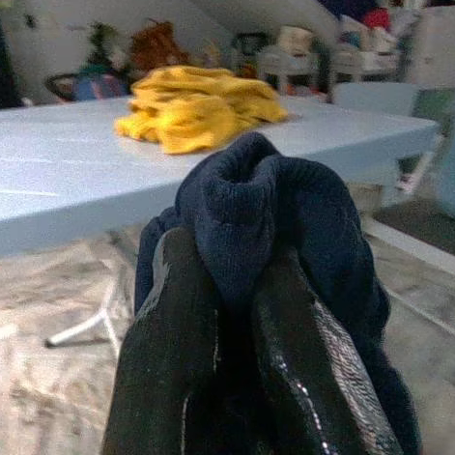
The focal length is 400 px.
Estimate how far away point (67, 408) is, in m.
1.01
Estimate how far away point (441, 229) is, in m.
0.94
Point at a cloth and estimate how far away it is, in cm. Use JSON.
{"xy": [189, 109], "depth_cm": 54.5}
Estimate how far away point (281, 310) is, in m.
0.06
